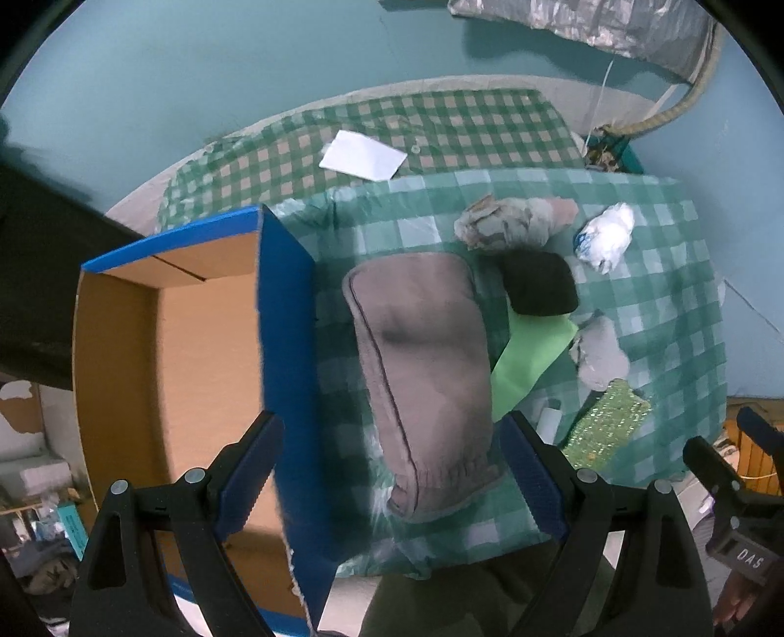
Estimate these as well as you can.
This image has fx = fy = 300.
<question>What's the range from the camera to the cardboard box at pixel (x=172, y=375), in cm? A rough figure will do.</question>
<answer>Close to 26 cm.</answer>
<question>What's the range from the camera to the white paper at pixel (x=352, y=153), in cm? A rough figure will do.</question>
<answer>Close to 63 cm.</answer>
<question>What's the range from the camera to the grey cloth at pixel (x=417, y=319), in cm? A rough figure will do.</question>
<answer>Close to 23 cm.</answer>
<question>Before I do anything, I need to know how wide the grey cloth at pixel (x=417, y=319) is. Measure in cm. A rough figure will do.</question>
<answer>Around 9 cm, I'd say.</answer>
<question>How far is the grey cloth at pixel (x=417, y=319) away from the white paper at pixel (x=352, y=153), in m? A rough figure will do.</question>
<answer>That's roughly 0.59 m.</answer>
